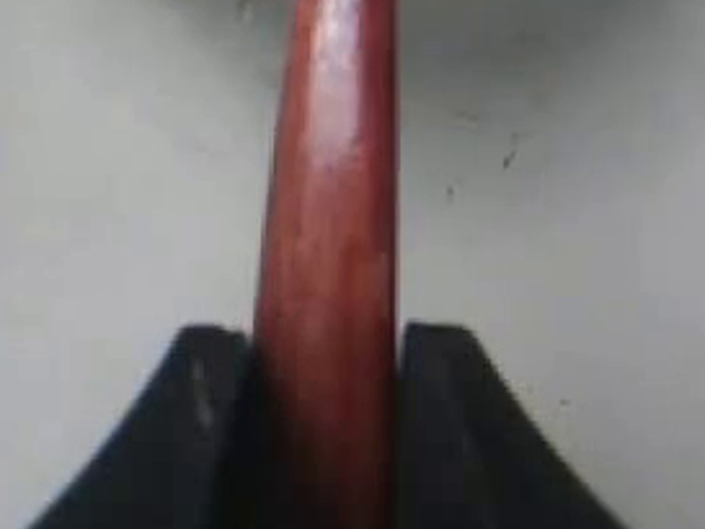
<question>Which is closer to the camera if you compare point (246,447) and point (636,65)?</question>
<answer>point (246,447)</answer>
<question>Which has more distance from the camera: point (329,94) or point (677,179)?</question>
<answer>point (677,179)</answer>
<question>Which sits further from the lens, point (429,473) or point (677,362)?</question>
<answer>point (677,362)</answer>
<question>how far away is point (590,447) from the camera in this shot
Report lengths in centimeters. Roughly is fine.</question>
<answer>28cm</answer>
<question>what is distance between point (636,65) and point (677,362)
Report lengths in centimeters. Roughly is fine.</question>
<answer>7cm</answer>
